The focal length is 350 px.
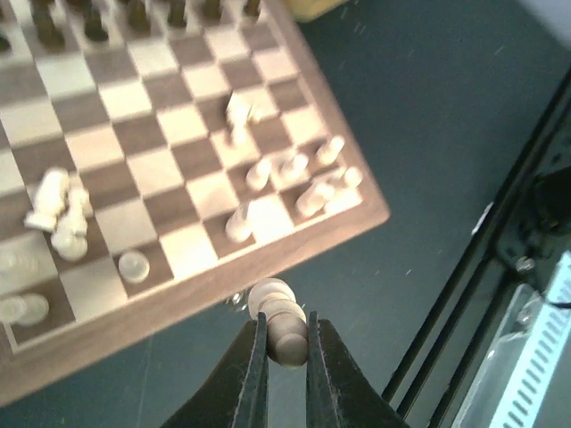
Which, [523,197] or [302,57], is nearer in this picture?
[302,57]

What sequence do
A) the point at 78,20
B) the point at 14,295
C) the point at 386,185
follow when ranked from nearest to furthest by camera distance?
1. the point at 14,295
2. the point at 78,20
3. the point at 386,185

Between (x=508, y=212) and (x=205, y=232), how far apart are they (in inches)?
12.14

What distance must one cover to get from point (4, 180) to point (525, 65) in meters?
0.56

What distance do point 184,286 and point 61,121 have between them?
0.14 metres

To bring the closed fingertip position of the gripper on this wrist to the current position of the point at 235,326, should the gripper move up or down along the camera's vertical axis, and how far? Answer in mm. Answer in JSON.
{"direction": "down", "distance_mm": 48}

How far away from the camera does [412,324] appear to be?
0.30 m

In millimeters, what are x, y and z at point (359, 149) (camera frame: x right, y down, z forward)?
(68, -63, 330)

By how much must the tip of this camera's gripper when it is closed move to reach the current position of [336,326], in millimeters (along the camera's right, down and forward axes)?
(39, 56, 184)

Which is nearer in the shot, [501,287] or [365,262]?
[365,262]

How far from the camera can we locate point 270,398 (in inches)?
9.91

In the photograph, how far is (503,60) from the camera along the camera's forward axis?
0.43 m

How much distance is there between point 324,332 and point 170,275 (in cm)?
17.3

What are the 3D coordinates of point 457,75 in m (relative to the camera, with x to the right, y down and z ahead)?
(0.195, -0.162, 0.398)

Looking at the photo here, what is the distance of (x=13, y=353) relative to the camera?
19.4 cm

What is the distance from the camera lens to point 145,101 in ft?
0.83

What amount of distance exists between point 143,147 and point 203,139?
4.3 centimetres

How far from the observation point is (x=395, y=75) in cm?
36.9

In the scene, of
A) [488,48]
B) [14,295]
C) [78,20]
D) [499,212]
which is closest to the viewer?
[14,295]

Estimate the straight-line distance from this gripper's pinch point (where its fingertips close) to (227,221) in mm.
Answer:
162

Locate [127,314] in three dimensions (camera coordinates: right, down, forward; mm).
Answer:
(-100, 61, 217)

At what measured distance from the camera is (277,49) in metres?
0.30

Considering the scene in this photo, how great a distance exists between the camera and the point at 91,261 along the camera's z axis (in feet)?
0.71

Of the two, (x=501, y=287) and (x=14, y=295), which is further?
(x=501, y=287)

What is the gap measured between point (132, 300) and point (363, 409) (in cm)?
20.2

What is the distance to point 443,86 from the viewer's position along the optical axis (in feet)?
1.27

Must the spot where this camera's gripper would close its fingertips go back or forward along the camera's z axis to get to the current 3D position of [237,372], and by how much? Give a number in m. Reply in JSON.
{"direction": "back", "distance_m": 0.033}
